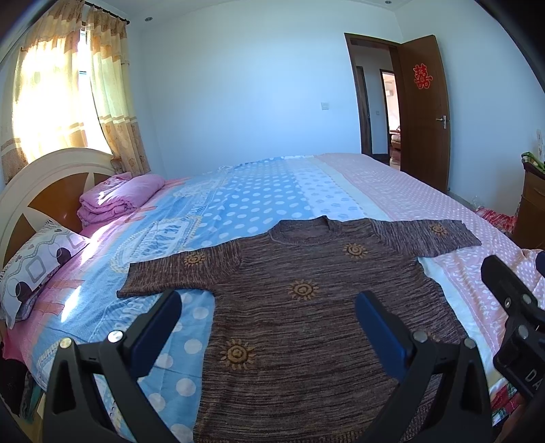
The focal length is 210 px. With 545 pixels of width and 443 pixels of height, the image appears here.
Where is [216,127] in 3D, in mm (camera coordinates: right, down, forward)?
(-568, -1195, 2125)

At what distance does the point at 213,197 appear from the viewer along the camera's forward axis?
0.897 m

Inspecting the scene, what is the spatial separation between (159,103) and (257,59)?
4.129 ft

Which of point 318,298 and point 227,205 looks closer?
point 318,298

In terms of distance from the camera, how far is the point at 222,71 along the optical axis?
5.918 feet

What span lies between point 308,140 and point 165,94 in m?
1.811

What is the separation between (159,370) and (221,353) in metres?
0.107

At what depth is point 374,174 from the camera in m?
0.873

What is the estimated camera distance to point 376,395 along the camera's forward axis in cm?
16.9

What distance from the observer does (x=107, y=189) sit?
1.033 metres

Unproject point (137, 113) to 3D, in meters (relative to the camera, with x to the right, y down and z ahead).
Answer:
(-1.359, -1.249, 1.615)

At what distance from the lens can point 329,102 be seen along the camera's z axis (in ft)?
6.542

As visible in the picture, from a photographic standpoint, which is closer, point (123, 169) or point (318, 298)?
point (318, 298)

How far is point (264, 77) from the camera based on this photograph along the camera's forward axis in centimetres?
186.4

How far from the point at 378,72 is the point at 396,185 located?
4083 millimetres

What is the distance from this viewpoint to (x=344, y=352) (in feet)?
0.766

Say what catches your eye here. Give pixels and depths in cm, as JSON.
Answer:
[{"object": "bed", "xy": [392, 191], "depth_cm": 68.3}]

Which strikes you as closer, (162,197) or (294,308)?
(294,308)
